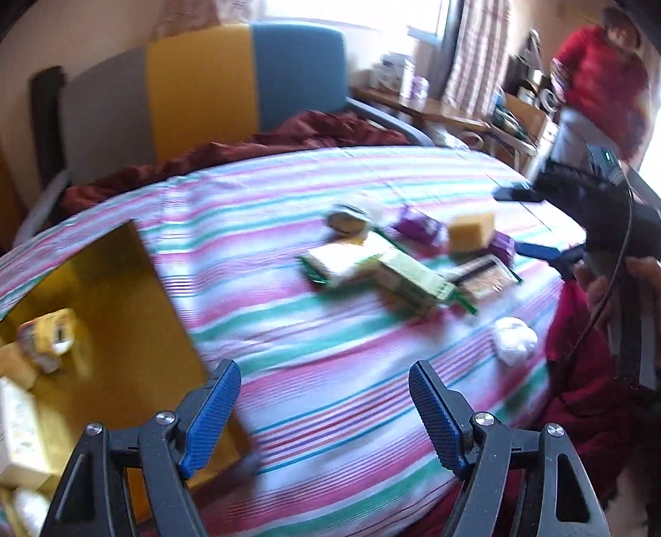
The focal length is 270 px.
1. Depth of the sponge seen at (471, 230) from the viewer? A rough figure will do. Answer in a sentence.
It's roughly 298mm from the lens.
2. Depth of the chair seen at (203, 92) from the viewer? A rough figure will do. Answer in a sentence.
It's roughly 710mm from the lens.
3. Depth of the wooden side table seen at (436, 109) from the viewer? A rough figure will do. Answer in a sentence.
It's roughly 1041mm from the lens.
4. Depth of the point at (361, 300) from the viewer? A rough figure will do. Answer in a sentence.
It's roughly 260mm from the lens.
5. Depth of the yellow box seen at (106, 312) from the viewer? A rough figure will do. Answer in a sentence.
It's roughly 218mm from the lens.
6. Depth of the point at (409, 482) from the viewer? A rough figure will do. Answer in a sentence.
It's roughly 143mm from the lens.
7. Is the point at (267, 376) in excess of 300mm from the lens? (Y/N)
N
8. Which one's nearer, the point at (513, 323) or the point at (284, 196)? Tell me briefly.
Should be the point at (513, 323).
